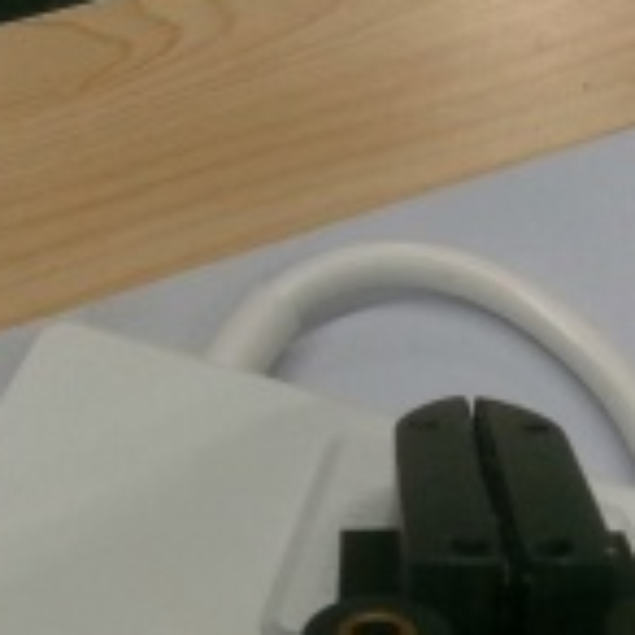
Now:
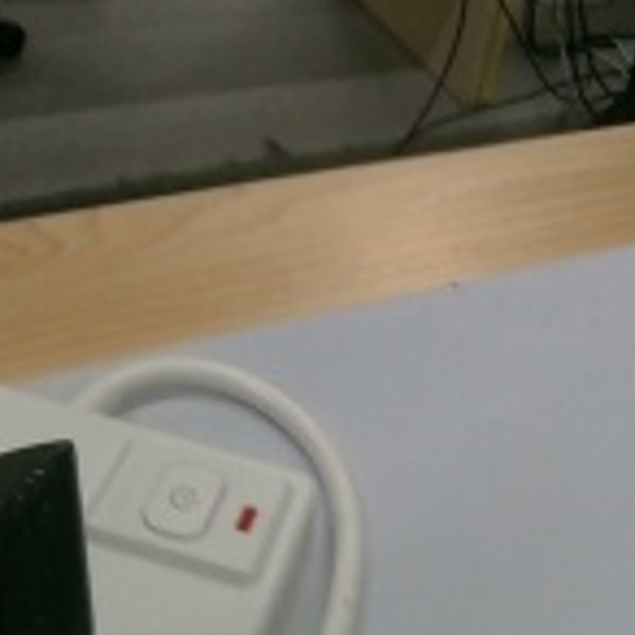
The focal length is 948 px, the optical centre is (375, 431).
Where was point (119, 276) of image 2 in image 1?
[266, 80]
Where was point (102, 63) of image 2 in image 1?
out of view
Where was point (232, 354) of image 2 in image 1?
[461, 222]
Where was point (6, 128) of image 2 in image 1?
out of view
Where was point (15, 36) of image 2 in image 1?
out of view
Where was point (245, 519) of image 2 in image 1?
hidden
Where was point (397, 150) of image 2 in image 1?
out of view
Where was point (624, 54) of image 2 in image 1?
out of view
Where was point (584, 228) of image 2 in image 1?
out of view
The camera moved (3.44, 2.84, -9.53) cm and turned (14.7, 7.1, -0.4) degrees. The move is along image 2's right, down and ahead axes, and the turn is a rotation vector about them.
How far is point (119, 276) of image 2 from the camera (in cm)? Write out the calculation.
Match in image 1: (266, 80)
Lens distortion: small
Without the rotation = (266, 80) rotated by (-14.7, -7.1, 0.4) degrees = (156, 332)
Disparity in y = 332 - 276 = 56 px
Pixels from centre = 332 - 431 = -99 px
Depth = (focal length * move down - pixels from centre * move ahead) / disparity = (948 * 2.84 - (-99) * (-9.53)) / 56 = (2692.32 - 943.47) / 56 = 1748.85 / 56 = 31.2 cm
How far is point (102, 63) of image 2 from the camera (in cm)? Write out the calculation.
Match in image 1: out of view, so can't triangulate
Depth by eye: about 159.2 cm
